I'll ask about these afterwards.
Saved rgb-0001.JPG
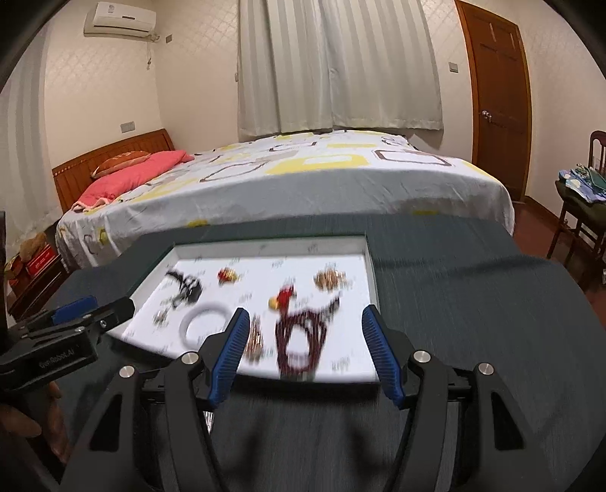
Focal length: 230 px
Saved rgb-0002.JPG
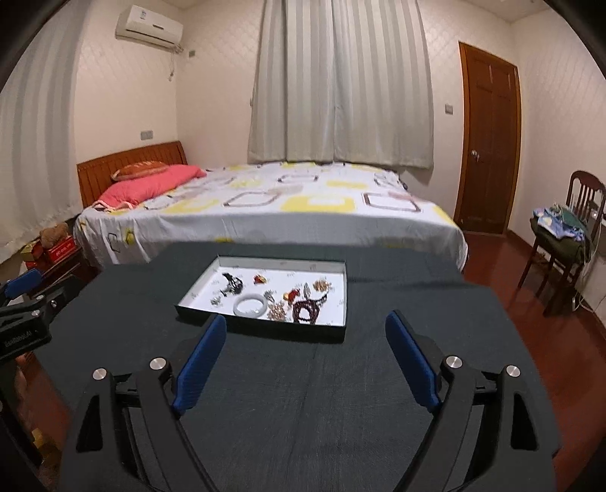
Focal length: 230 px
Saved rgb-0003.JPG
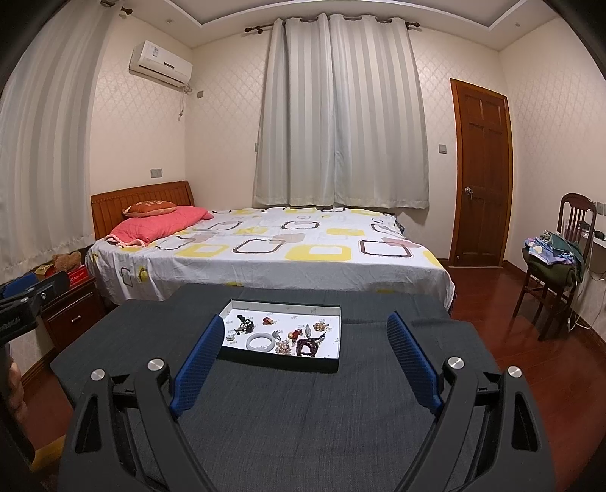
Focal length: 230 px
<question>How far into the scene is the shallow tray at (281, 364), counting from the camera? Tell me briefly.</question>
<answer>Roughly 45.0cm.</answer>
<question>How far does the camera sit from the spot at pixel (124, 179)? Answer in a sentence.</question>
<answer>The spot at pixel (124, 179) sits about 148.0cm away.</answer>
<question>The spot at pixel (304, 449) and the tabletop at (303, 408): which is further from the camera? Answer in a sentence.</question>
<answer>The tabletop at (303, 408), it's more distant.</answer>
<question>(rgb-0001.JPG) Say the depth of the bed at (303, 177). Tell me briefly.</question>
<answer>Close to 50.6cm.</answer>
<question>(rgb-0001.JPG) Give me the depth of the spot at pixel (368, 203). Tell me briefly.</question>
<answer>Around 49.4cm.</answer>
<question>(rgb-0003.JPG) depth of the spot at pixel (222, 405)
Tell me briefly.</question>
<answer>Looks like 34.5cm.</answer>
